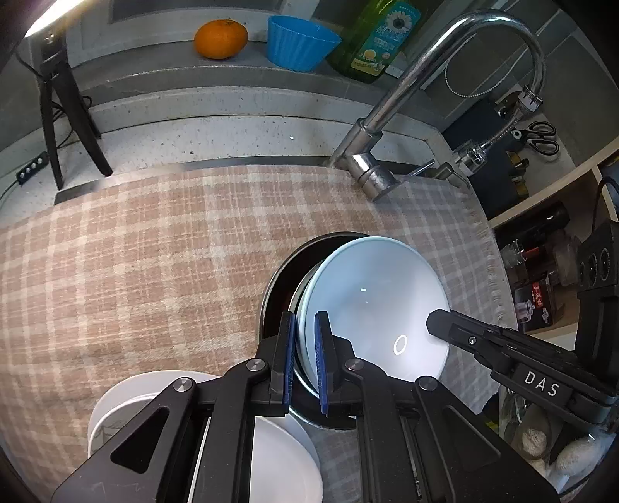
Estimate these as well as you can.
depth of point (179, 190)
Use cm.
It's 21.0 cm away.
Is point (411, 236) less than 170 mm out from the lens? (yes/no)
no
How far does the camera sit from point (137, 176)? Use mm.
It's 226 mm away.
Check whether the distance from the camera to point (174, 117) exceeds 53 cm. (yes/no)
no
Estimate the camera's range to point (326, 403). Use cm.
Around 6.5 cm.
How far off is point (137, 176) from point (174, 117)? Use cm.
Best guess: 11.4 cm.
